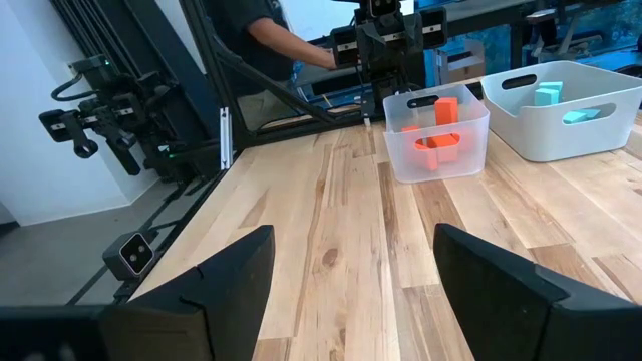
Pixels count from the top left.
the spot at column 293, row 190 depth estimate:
54.5 cm
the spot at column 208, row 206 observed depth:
56.9 cm
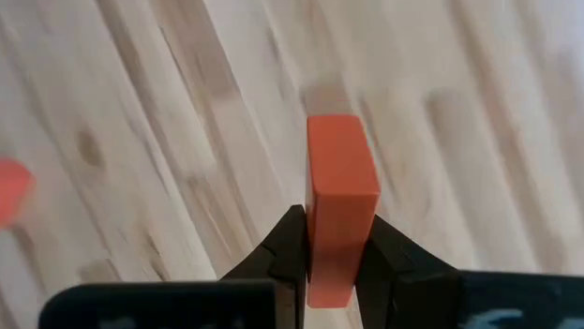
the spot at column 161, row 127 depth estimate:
27.3 cm
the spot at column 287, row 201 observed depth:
26.9 cm
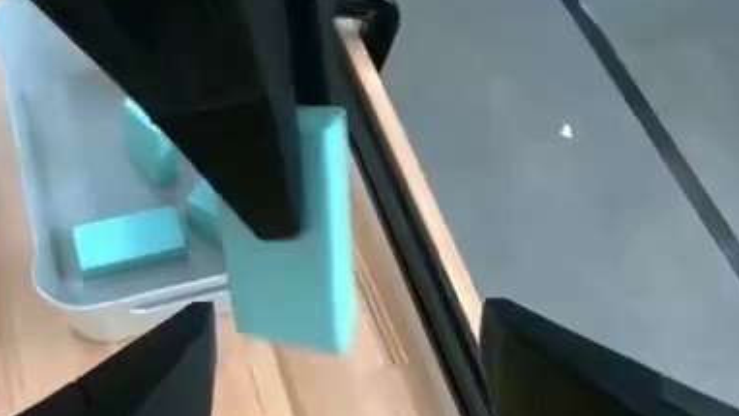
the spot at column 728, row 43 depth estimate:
218.5 cm
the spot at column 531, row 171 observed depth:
167.0 cm
